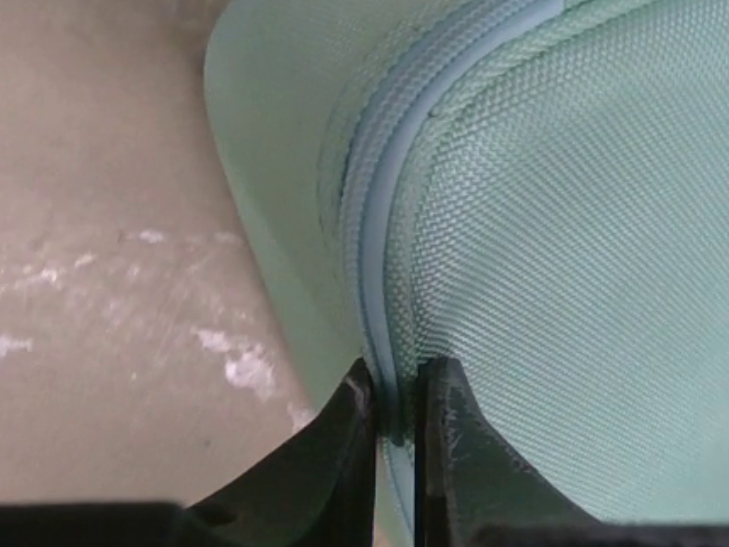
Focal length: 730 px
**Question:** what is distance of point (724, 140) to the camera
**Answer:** about 137 millimetres

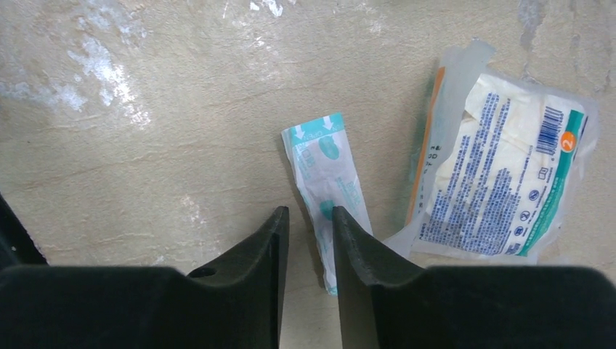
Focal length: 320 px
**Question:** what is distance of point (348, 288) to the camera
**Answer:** about 86 millimetres

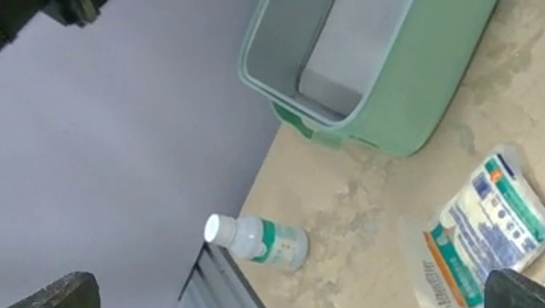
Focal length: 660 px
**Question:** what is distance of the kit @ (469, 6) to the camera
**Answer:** about 524 millimetres

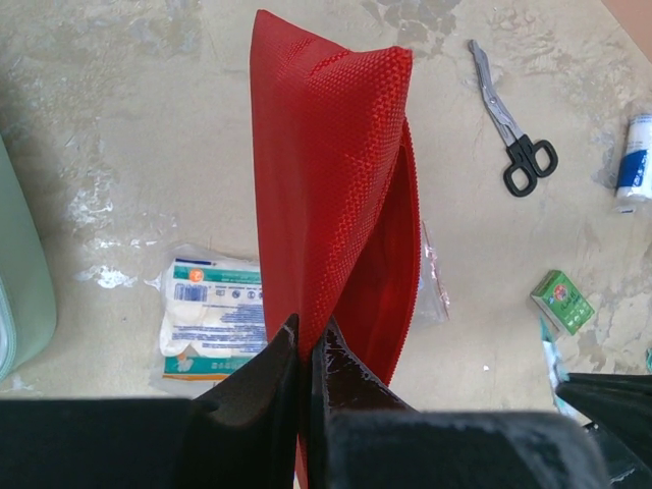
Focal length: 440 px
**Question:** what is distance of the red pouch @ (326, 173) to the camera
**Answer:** about 96 millimetres

